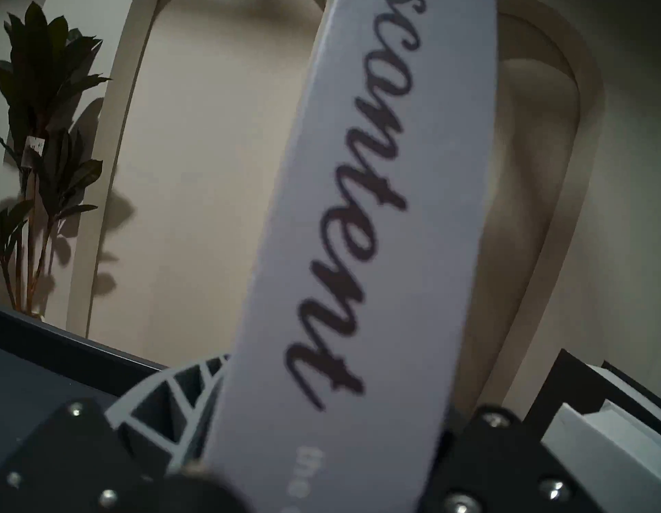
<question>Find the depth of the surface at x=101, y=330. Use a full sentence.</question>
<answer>The camera is separated from the surface at x=101, y=330 by 1.56 m.</answer>
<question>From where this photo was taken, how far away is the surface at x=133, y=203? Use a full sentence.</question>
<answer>The camera's distance to the surface at x=133, y=203 comes out to 1.47 m.</answer>
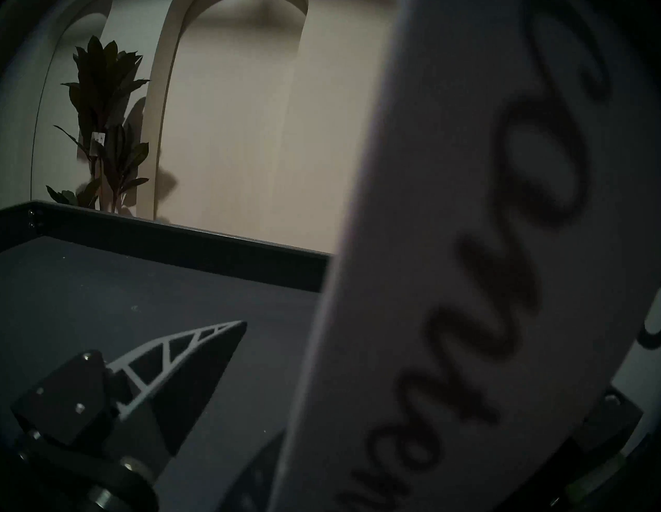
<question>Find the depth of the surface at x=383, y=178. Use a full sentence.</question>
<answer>The camera is separated from the surface at x=383, y=178 by 0.07 m.</answer>
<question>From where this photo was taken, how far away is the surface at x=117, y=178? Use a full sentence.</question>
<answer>The camera's distance to the surface at x=117, y=178 comes out to 1.20 m.</answer>
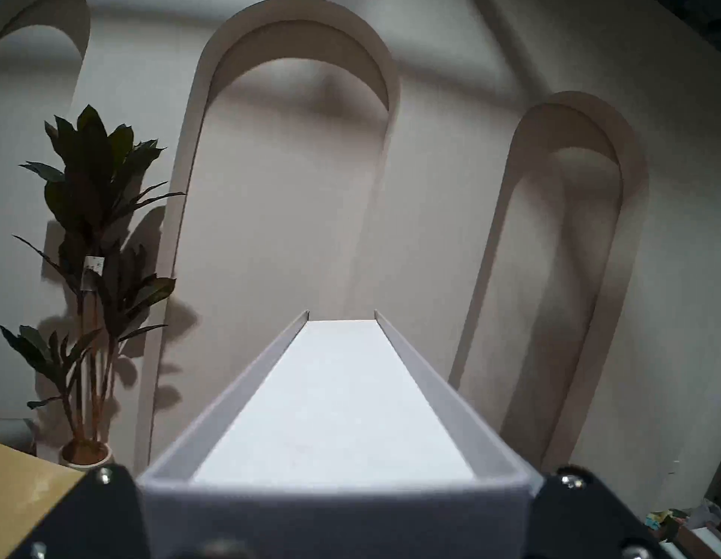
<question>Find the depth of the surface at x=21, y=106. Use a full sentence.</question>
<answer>The camera is separated from the surface at x=21, y=106 by 1.36 m.</answer>
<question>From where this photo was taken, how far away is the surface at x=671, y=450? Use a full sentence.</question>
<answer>The camera's distance to the surface at x=671, y=450 comes out to 1.79 m.</answer>
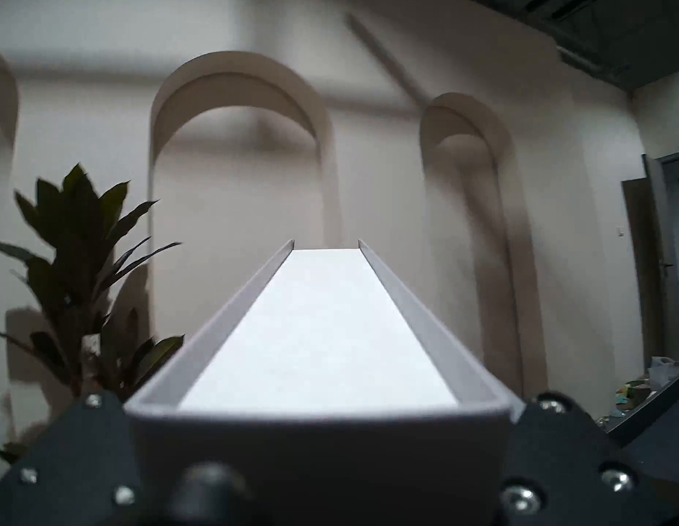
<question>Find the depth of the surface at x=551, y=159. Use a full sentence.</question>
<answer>The camera is separated from the surface at x=551, y=159 by 2.30 m.</answer>
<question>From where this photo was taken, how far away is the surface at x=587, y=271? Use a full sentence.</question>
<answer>The camera's distance to the surface at x=587, y=271 comes out to 2.34 m.</answer>
